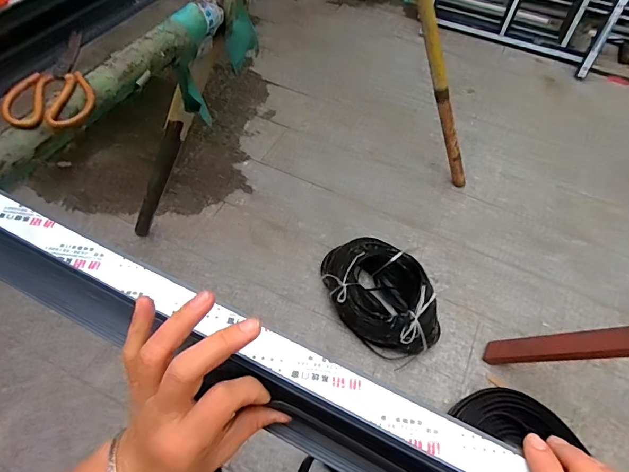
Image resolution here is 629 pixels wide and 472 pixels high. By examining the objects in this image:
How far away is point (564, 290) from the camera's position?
66.07 inches

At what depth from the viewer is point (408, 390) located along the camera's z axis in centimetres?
139.9

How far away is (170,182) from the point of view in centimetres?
182.0

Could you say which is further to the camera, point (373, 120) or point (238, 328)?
point (373, 120)

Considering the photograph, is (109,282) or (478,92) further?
(478,92)

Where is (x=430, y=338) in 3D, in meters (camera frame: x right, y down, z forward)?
(0.412, 0.361, 1.445)

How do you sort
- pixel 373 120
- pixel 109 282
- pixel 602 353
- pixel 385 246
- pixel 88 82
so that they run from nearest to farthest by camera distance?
pixel 109 282 < pixel 88 82 < pixel 602 353 < pixel 385 246 < pixel 373 120

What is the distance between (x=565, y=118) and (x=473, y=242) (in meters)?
1.225

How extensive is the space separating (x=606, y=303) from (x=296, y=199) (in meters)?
1.344

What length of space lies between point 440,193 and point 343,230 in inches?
21.41

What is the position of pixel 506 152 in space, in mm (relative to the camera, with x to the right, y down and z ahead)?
(1008, -439, 2147)

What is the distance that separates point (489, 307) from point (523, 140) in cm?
111.2

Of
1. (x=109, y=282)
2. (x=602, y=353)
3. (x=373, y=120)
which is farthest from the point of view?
(x=373, y=120)

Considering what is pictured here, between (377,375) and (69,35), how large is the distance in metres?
1.286

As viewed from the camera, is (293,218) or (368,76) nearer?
(293,218)

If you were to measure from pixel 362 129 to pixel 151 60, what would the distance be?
1594mm

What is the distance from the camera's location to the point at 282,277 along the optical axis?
1617 mm

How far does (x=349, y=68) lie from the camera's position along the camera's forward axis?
2508mm

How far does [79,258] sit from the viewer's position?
313 millimetres

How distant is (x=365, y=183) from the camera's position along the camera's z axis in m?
1.888

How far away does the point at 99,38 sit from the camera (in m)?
0.630

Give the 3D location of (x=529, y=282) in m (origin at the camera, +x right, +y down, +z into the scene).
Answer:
(0.888, 0.194, 1.686)

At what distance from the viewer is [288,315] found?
152.9 cm
